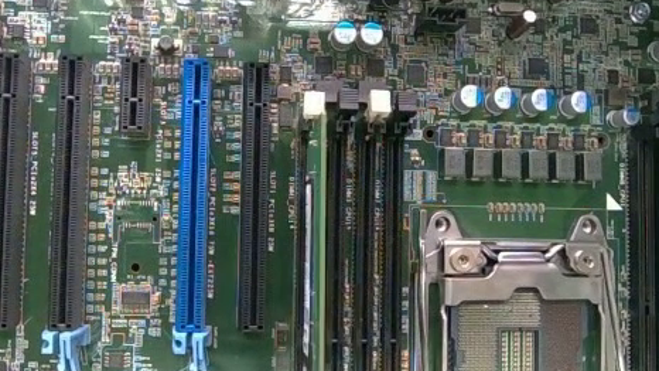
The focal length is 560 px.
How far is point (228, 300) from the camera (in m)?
0.192
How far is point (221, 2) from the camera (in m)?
0.198
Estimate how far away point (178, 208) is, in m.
0.187
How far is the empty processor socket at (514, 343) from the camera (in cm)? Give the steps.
Actual span ≈ 7.8 cm
Edges: (412, 340), (620, 348)
Span in pixels = √((620 − 412)² + (348 − 340)²) = 208 px
Distance from the camera = focal length × actual span / span in pixels = 560 × 7.8 / 208 = 21.0 cm
